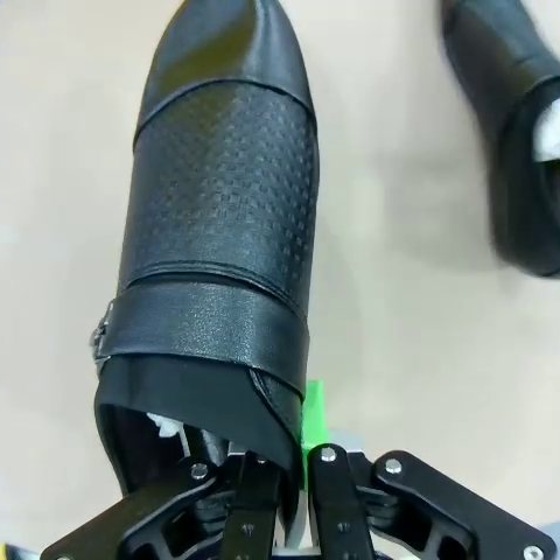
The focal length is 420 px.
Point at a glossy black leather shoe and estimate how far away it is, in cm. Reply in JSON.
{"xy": [203, 337], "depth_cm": 10.6}
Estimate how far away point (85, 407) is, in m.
0.333
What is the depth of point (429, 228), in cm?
30.6
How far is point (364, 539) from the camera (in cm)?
7.5
